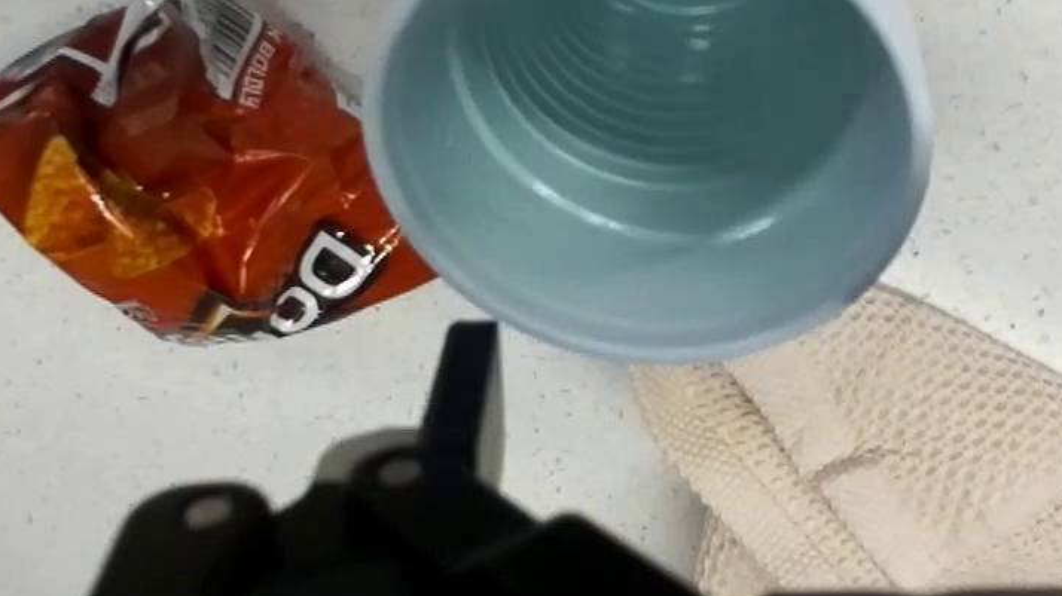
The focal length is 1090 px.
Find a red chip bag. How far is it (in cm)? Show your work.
Position in the image: (179, 174)
Edge pixels: (78, 27), (234, 340)
Size in the image = √((234 - 78)² + (340 - 27)²) = 350 px
Actual size ≈ 9.6 cm
Distance = focal length · actual size / size in the image = 1090 · 9.6 / 350 = 29.9 cm
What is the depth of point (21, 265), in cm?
41.5
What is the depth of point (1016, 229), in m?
0.33
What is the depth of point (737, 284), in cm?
21.1
